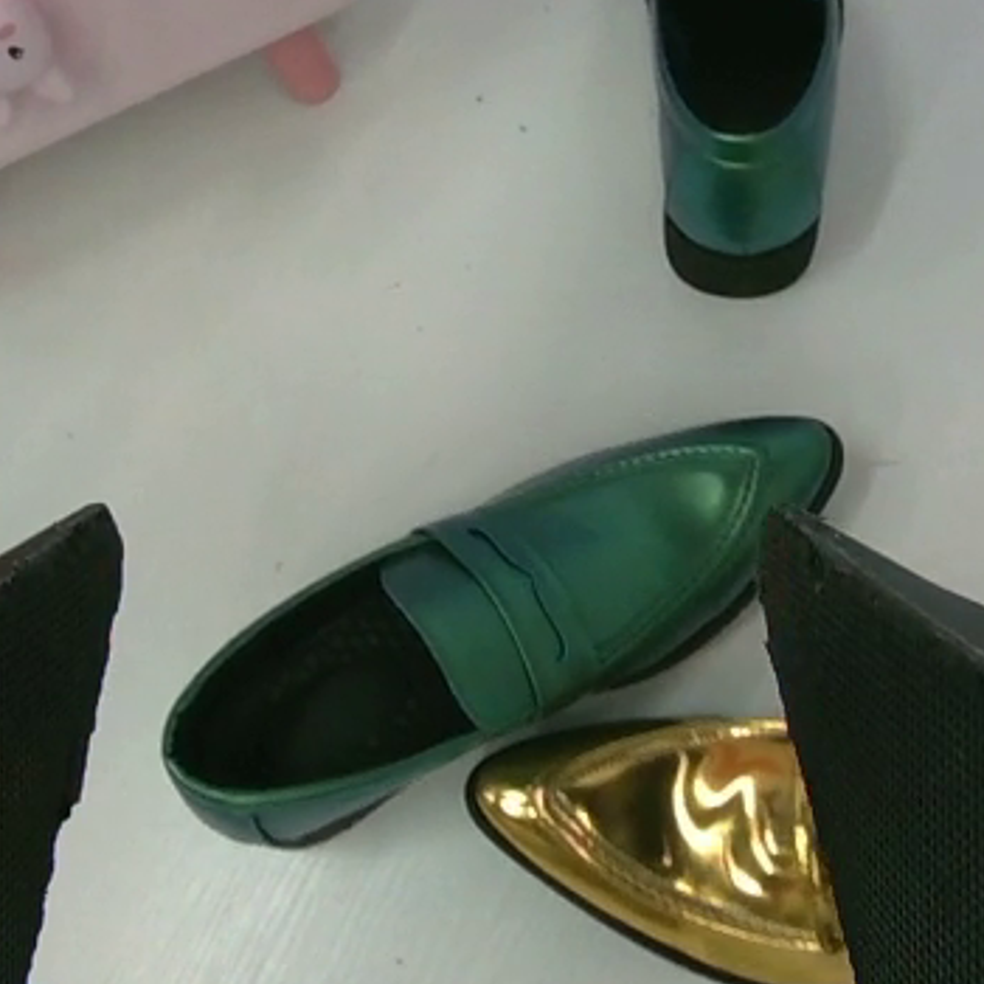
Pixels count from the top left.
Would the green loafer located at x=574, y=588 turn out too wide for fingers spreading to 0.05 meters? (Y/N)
Y.
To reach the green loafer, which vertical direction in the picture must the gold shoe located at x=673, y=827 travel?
up
